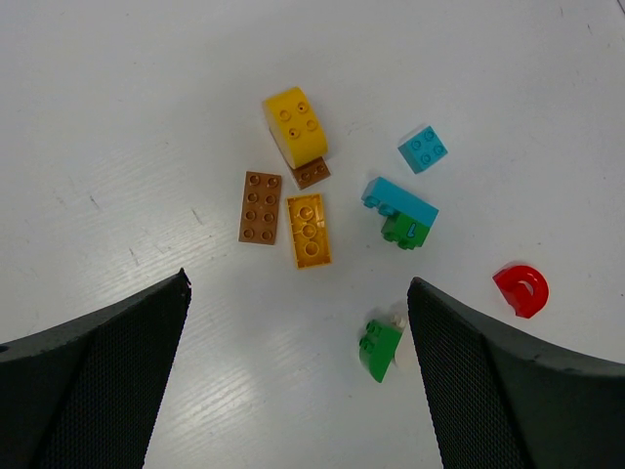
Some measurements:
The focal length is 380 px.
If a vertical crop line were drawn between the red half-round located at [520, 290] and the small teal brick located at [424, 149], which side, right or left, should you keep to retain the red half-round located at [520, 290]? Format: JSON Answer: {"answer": "right"}
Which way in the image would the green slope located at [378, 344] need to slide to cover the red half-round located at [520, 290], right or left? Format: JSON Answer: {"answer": "right"}
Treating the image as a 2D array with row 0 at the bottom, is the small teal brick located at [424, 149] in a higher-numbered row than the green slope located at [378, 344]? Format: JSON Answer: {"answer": "yes"}
